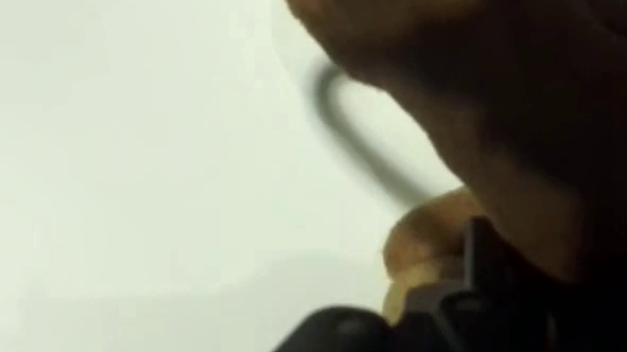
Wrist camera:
<question>Give the depth of pixel 179,64 relative to the camera. Tell me briefly.</question>
<answer>About 21.5cm.</answer>
<question>How far is pixel 208,0 from me, looking through this camera? Tell me briefly.</question>
<answer>Close to 20.8cm.</answer>
<question>Not the pixel distance, the real one: how far is pixel 447,328 from the brown plush animal seen at 586,123? Tell me briefly.</question>
<answer>~4.2cm</answer>
<question>How far does pixel 289,87 lie from the point of view of this shot? Tell me briefly.</question>
<answer>Looks like 20.7cm.</answer>
<question>For this image, determine the depth of the brown plush animal seen at 586,123. Tell me briefly.</question>
<answer>Somewhere near 12.7cm.</answer>
<question>Give me the range from the camera to pixel 302,338. Answer in a sentence.</question>
<answer>That's 11.8cm.</answer>
<question>Give the depth of pixel 152,118 relative to the camera. Tell me briefly.</question>
<answer>Maybe 22.2cm.</answer>
